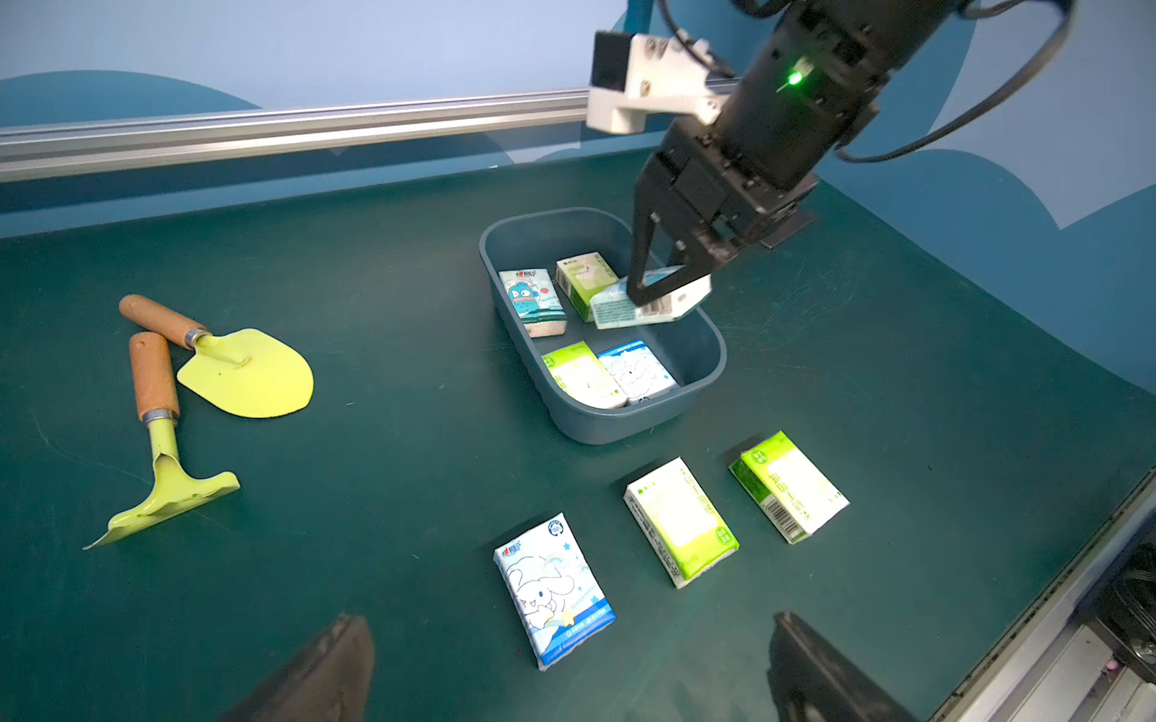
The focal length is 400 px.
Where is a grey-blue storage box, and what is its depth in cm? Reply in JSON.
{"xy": [524, 242], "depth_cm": 42.3}
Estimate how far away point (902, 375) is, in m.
0.430
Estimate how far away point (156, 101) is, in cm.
40.4
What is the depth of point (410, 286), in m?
0.416
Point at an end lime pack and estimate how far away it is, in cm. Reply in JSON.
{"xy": [801, 500], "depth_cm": 30.7}
